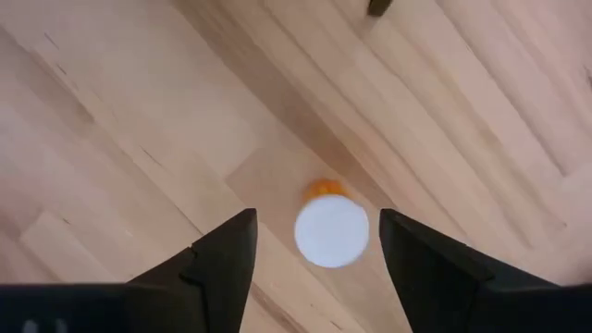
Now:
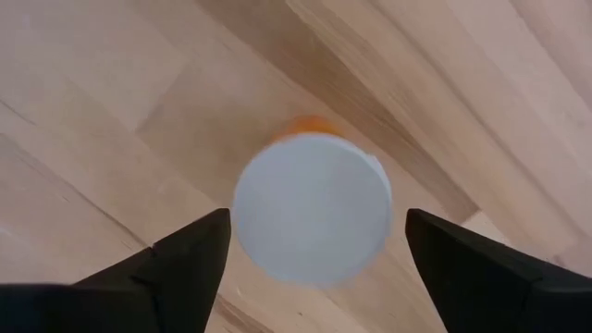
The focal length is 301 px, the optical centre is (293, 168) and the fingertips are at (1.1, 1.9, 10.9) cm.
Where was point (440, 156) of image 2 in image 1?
[404, 209]
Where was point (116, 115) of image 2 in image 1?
[214, 167]
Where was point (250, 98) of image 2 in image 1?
[294, 165]
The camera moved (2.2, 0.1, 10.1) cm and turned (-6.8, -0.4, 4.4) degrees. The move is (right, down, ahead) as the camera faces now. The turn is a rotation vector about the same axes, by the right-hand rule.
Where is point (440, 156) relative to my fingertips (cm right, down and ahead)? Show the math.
In image 1: (404, 209)
Lens distortion: small
Without the rotation = (404, 209) rotated by (6.8, 0.4, -4.4) degrees = (407, 164)
Disparity in x = 407 - 440 = -33 px
Pixels from centre = 407 - 293 = 114 px
Depth = (focal length × move right - pixels from centre × move ahead) / disparity = (301 × 2.2 - 114 × 10.1) / (-33) = (662.2 - 1151.4) / (-33) = -489.2 / (-33) = 14.8 cm
Right of the camera = (x - centre x) × depth / focal length = (440 - 293) × 14.8 / 301 = 7.2 cm
Down from the camera = (y - centre y) × depth / focal length = (156 - 168) × 14.8 / 301 = -0.6 cm
Offset = (right, down, depth) - fingertips = (7.2, -0.6, 14.8) - (1.1, 1.9, 10.9) = (6.1, -2.5, 3.9) cm
Would closing now pinch that exact spot? no
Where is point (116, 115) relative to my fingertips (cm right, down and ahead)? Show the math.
In image 1: (214, 167)
Lens distortion: small
Without the rotation = (214, 167) rotated by (6.8, 0.4, -4.4) degrees = (215, 137)
Disparity in x = 215 - 116 = 99 px
Pixels from centre = 215 - 293 = -78 px
Depth = (focal length × move right - pixels from centre × move ahead) / disparity = (301 × 2.2 - (-78) × 10.1) / 99 = (662.2 - (-787.8)) / 99 = 1450 / 99 = 14.6 cm
Right of the camera = (x - centre x) × depth / focal length = (116 - 293) × 14.6 / 301 = -8.6 cm
Down from the camera = (y - centre y) × depth / focal length = (115 - 168) × 14.6 / 301 = -2.6 cm
Offset = (right, down, depth) - fingertips = (-8.6, -2.6, 14.6) - (1.1, 1.9, 10.9) = (-9.7, -4.5, 3.7) cm
Would closing now pinch that exact spot? no
